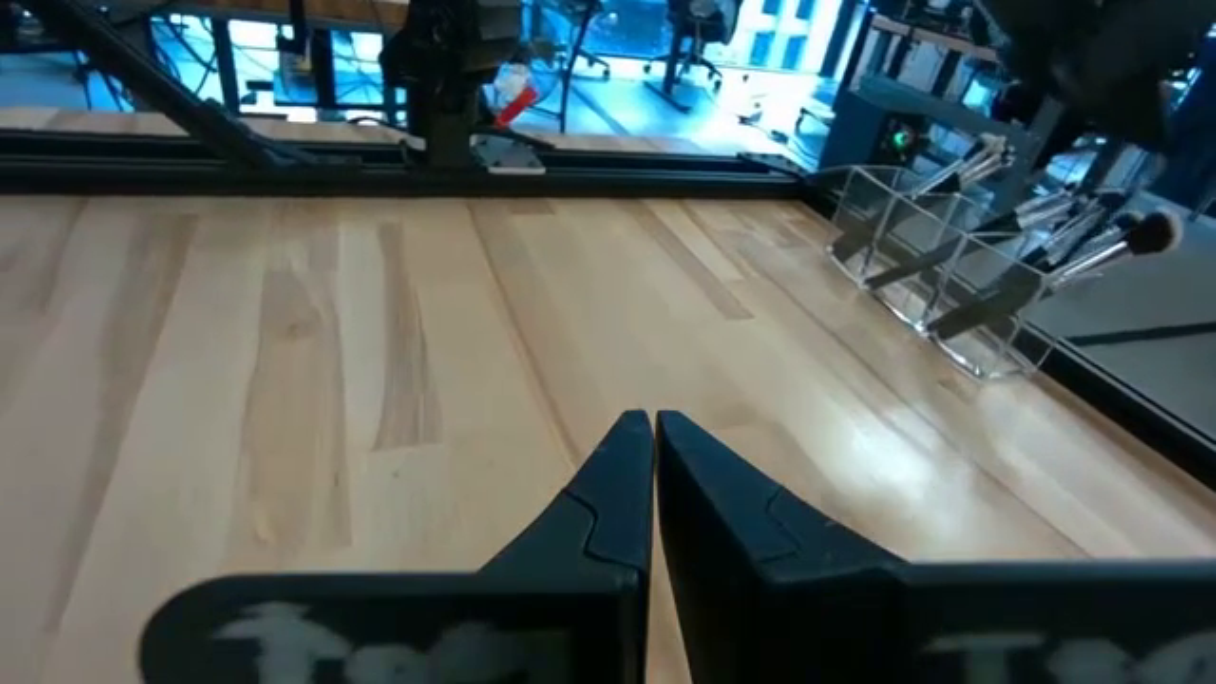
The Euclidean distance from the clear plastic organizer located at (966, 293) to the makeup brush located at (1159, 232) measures 0.106 m.
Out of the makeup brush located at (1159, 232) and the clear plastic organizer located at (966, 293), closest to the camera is the makeup brush.
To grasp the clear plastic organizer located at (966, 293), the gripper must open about 0.099 m.
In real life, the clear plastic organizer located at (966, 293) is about 0.195 m long.
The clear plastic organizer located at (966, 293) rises 0.072 m from the work surface.
